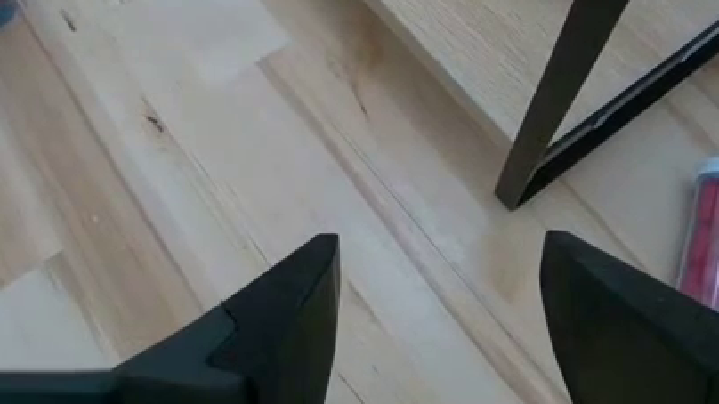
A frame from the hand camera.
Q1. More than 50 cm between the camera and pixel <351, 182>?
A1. No

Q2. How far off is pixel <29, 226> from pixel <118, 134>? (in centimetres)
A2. Around 5.2 cm

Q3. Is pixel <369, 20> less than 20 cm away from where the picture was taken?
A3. No

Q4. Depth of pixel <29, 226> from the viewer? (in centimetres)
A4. Around 24.8 cm

